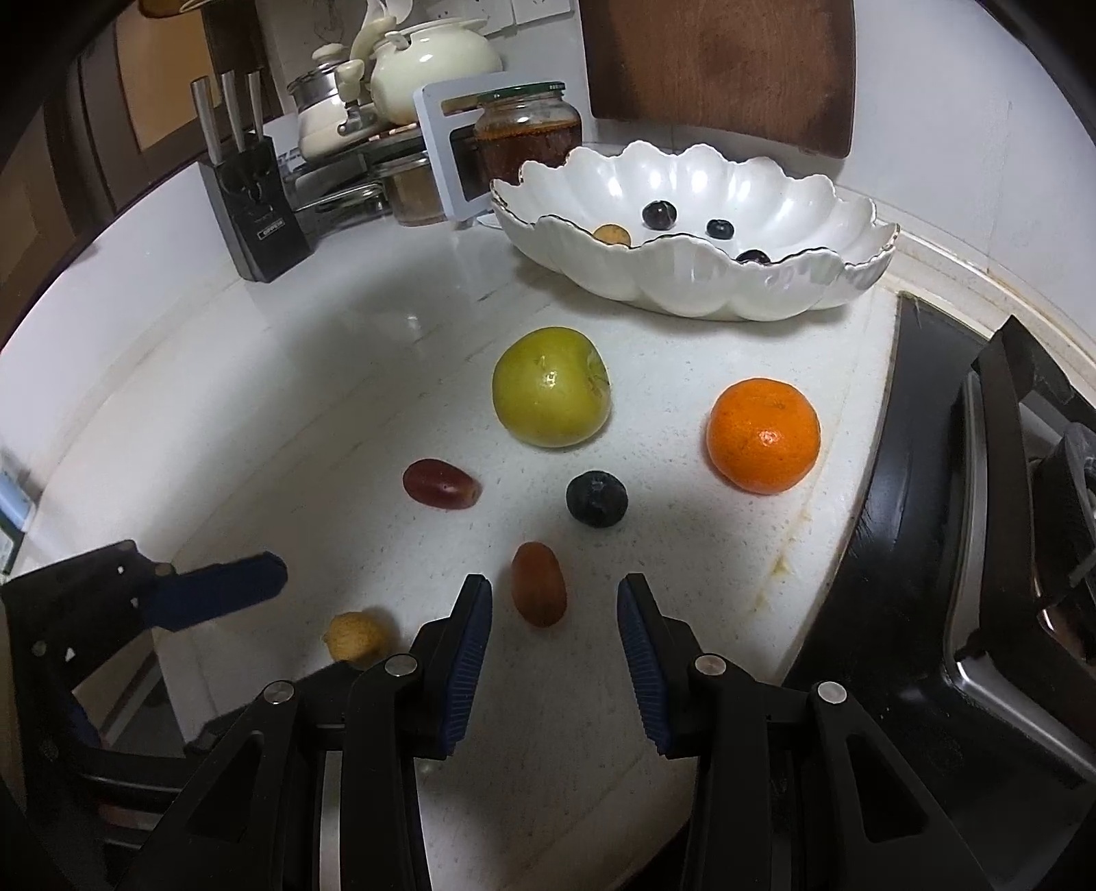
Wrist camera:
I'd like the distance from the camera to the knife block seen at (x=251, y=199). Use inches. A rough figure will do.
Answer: around 14 in
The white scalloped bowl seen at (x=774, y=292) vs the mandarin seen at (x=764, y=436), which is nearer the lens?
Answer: the mandarin
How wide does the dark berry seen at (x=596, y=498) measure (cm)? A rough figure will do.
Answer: around 2 cm
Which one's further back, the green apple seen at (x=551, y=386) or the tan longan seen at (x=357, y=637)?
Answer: the green apple
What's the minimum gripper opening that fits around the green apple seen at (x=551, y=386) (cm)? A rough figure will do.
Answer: around 5 cm
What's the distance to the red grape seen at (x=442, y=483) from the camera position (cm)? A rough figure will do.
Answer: around 16 cm
